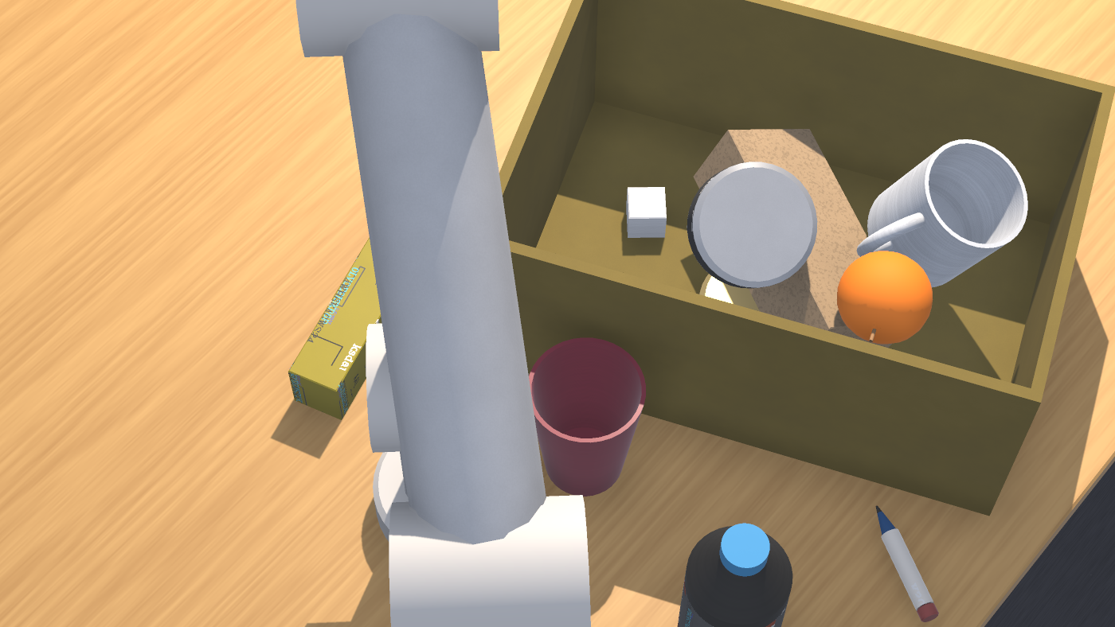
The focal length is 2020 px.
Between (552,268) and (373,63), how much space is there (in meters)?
0.455

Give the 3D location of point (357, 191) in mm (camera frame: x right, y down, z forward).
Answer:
(-154, -94, 1549)

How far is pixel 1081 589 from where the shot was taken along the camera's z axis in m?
2.188

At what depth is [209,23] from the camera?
5.351 feet

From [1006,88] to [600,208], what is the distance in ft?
1.040

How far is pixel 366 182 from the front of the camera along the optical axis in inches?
35.33

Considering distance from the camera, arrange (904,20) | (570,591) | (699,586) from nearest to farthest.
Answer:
(570,591)
(699,586)
(904,20)

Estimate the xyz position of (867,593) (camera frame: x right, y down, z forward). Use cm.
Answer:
(21.3, 19.3, 138.3)

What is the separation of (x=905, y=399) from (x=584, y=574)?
48.9 centimetres

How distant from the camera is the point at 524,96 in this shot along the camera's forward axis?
5.234ft

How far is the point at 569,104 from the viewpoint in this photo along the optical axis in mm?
1490

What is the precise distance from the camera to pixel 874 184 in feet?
5.088

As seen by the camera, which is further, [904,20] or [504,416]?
[904,20]

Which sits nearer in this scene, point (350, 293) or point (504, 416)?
point (504, 416)

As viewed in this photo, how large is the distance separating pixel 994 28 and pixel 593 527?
0.551 meters

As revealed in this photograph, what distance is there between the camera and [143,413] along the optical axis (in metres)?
1.451

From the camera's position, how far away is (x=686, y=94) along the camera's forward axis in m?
1.544

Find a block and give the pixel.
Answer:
(646, 212)

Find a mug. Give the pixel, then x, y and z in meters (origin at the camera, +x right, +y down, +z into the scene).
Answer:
(960, 200), at (0.289, -0.081, 1.445)
